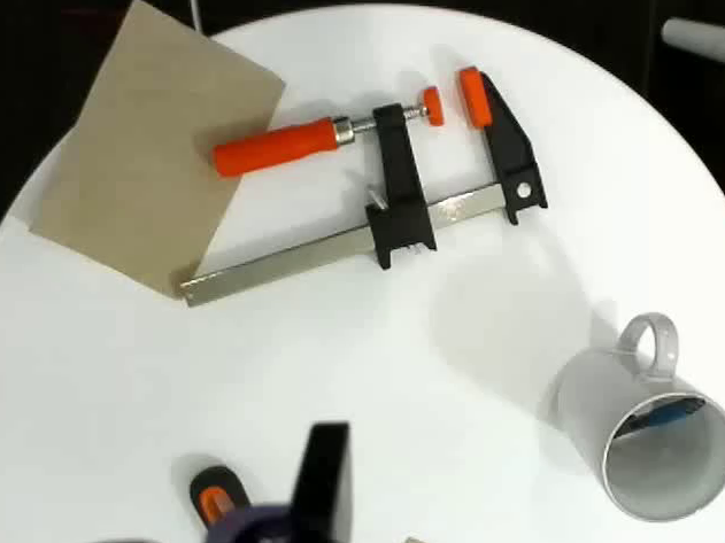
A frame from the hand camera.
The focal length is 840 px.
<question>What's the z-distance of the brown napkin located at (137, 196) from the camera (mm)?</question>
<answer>556</answer>
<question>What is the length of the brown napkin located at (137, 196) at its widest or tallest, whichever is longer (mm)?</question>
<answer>162</answer>
